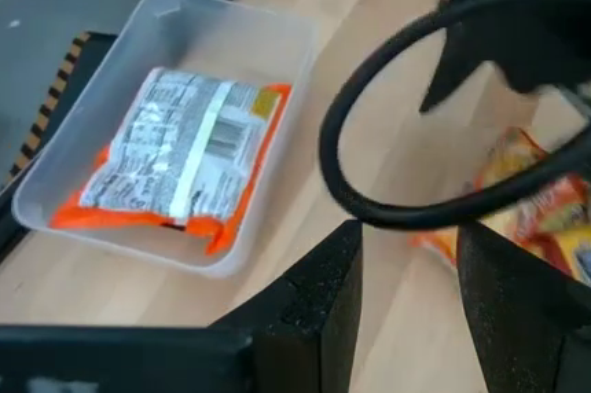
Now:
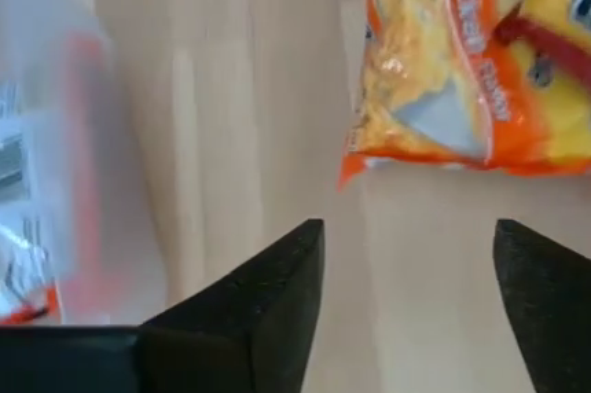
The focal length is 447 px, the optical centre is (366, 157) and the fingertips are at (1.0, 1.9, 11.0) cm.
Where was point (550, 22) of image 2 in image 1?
[562, 251]
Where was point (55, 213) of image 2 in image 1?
[242, 181]
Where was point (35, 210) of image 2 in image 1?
[232, 172]
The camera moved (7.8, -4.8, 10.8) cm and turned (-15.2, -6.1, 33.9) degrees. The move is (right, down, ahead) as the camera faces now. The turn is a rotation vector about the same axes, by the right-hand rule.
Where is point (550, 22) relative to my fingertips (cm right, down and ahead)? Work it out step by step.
Same point in image 1: (562, 251)
Lens distortion: small
With the camera's turn undone = (562, 251) rotated by (15.2, 6.1, -33.9) degrees = (608, -9)
Disparity in x = 608 - 550 = 58 px
Pixels from centre = 608 - 366 = 242 px
Depth = (focal length * move right - pixels from centre * move ahead) / disparity = (447 * 7.8 - 242 * 10.8) / 58 = (3486.6 - 2613.6) / 58 = 873 / 58 = 15.1 cm
Right of the camera = (x - centre x) * depth / focal length = (550 - 366) * 15.1 / 447 = 6.2 cm
Down from the camera = (y - centre y) * depth / focal length = (22 - 157) * 15.1 / 447 = -4.6 cm
Offset = (right, down, depth) - fingertips = (6.2, -4.6, 15.1) - (1.0, 1.9, 11.0) = (5.2, -6.5, 4.1) cm
Between the fingers? no
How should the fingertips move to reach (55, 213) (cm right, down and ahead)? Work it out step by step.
Same point in image 1: (242, 181)
Lens distortion: small
With the camera's turn undone = (242, 181) rotated by (15.2, 6.1, -33.9) degrees = (289, 120)
Disparity in x = 289 - 55 = 234 px
Pixels from centre = 289 - 366 = -77 px
Depth = (focal length * move right - pixels from centre * move ahead) / disparity = (447 * 7.8 - (-77) * 10.8) / 234 = (3486.6 - (-831.6)) / 234 = 4318.2 / 234 = 18.5 cm
Right of the camera ~ -13.1 cm
Down from the camera ~ 2.3 cm
Offset = (right, down, depth) - fingertips = (-13.1, 2.3, 18.5) - (1.0, 1.9, 11.0) = (-14.1, 0.4, 7.5) cm
Between the fingers? no
